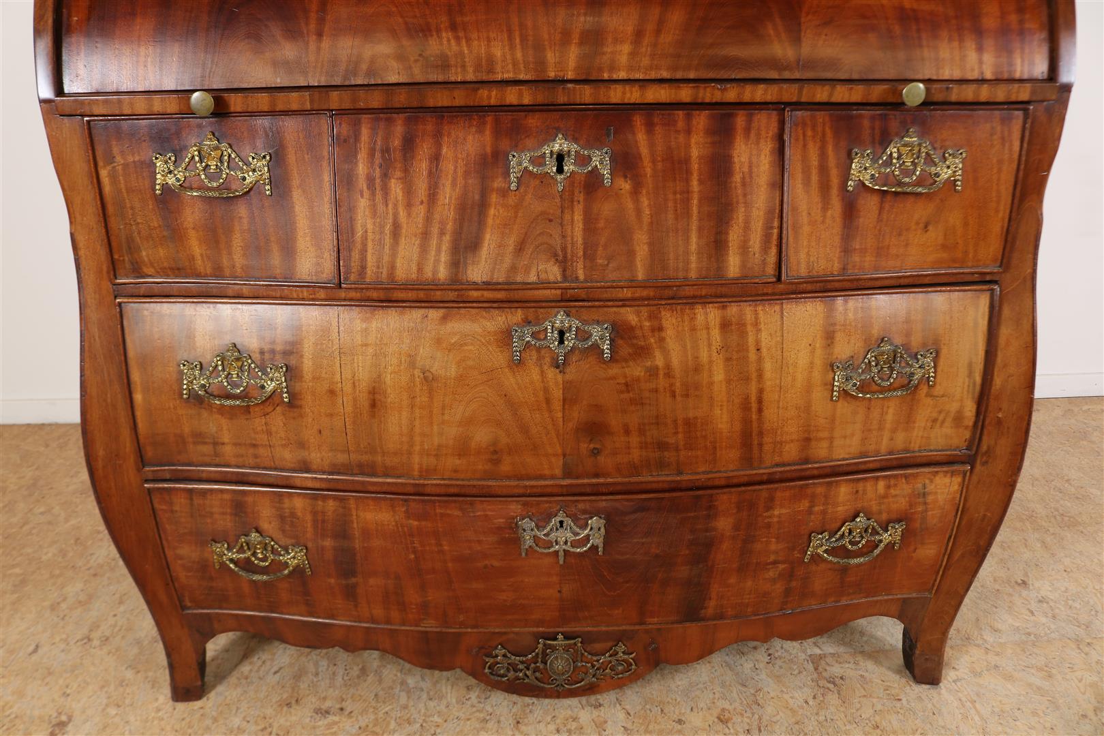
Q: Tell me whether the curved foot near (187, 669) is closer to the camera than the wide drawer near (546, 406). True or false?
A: false
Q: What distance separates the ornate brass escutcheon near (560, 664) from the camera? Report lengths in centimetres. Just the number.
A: 137.2
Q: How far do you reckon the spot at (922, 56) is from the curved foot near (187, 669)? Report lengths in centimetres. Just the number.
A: 114.5
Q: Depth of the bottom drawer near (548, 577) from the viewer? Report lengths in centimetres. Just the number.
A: 130.9
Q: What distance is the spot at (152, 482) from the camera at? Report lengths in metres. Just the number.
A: 1.295
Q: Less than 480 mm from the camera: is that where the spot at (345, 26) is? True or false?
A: false
